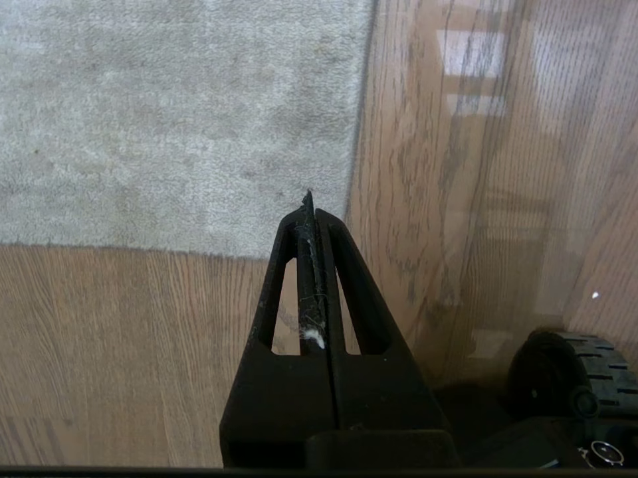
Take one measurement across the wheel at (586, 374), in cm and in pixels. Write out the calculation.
Physical span ≈ 13.6 cm
Opposite edges: (508, 373), (635, 376)
Span in the image = sqrt((635 - 508)^2 + (376 - 373)^2) = 127 px
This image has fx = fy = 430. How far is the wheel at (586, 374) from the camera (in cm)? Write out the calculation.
Depth = focal length * physical span / span in the image = 430 * 13.6 / 127 = 46.0 cm
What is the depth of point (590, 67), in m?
0.414
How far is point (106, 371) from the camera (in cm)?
58.8
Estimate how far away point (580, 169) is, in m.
0.454
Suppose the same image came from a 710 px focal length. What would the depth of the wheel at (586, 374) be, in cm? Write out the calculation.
Depth = focal length * physical span / span in the image = 710 * 13.6 / 127 = 76.0 cm
